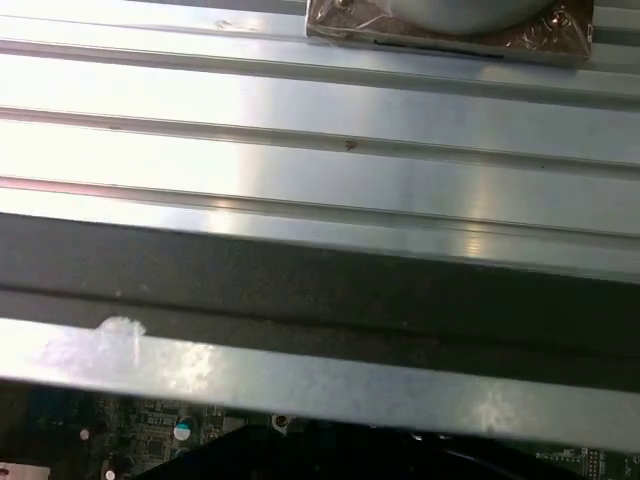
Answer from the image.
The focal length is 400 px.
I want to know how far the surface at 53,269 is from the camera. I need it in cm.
4.3cm or so.
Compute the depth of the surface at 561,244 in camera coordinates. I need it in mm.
I'd say 222mm.
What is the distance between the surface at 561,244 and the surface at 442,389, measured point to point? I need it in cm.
Estimated: 21.9cm.
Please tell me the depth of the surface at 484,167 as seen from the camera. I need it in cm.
Somewhere near 22.5cm.
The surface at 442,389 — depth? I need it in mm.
The surface at 442,389 sits about 42mm away.
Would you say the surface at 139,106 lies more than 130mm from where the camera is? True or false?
true
